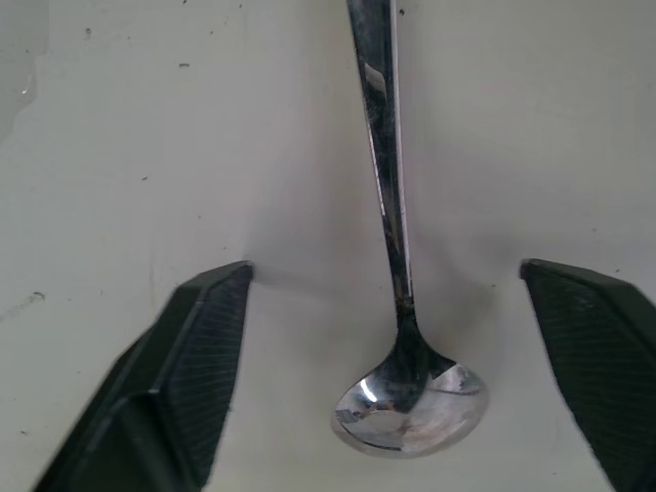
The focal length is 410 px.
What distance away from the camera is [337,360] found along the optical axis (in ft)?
0.369

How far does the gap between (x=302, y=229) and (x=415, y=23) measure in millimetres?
52

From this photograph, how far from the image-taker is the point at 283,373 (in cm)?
11.3

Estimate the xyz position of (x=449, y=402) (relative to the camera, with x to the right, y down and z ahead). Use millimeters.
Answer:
(35, 43, 111)

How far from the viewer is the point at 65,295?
0.110 metres

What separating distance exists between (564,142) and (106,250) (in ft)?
0.387

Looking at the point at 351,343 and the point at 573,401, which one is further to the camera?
the point at 351,343

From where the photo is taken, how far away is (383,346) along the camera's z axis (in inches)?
4.37

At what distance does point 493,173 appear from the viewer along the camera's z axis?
0.097 meters

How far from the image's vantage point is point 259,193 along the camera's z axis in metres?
0.099

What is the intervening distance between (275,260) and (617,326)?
0.239 feet

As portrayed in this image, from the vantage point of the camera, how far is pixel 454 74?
3.50 inches

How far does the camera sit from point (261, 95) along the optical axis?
0.300 feet

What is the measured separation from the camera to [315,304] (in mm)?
108

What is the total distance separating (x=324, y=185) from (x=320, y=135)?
0.012 metres

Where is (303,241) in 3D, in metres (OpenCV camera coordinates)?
(-0.005, -0.001, 0.103)

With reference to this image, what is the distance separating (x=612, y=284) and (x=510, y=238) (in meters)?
0.031

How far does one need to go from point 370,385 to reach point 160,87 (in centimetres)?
9.2

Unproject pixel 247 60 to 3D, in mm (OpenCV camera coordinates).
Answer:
(-17, -41, 89)

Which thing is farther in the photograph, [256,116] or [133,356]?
[256,116]
